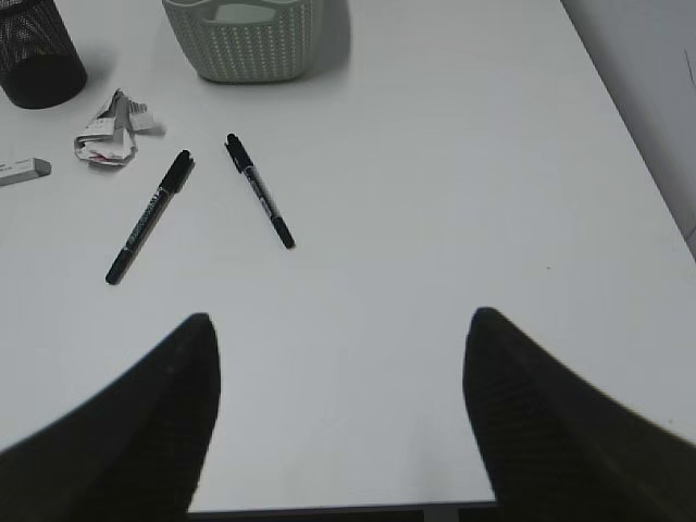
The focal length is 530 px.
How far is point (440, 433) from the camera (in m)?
0.326
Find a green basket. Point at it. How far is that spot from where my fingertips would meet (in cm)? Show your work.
Where the fingertips would meet: at (345, 352), depth ~ 12.1 cm
Green basket: at (246, 37), depth ~ 48.1 cm
Forward = object depth - fingertip depth = 48.1 - 12.1 = 36.0 cm
Right of the fingertips ~ -9.2 cm
Down from the fingertips ~ -20.8 cm
Total distance = sqrt(forward**2 + right**2 + down**2) = sqrt(36.0**2 + (-9.2)**2 + (-20.8)**2) = 42.6 cm
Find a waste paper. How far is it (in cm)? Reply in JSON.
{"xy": [109, 135], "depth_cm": 46.3}
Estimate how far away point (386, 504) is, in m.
0.304
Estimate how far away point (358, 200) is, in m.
0.440
